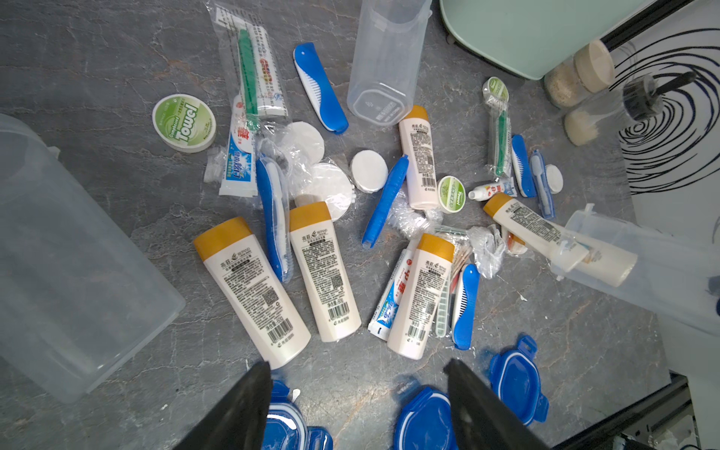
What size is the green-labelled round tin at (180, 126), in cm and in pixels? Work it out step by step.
True size ≈ 4.7 cm
Edge pixels: (164, 142), (204, 103)
Apparent size = √((204 − 164)² + (142 − 103)²) = 56 px
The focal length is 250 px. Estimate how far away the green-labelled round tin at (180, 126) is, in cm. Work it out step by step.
Distance from the camera = focal length × true size / apparent size = 250 × 4.7 / 56 = 21.0 cm
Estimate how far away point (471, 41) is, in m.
0.37
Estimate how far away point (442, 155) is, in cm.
34.6
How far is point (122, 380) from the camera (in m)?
0.18
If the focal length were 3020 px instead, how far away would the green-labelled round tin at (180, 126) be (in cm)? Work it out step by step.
Distance from the camera = focal length × true size / apparent size = 3020 × 4.7 / 56 = 253.5 cm
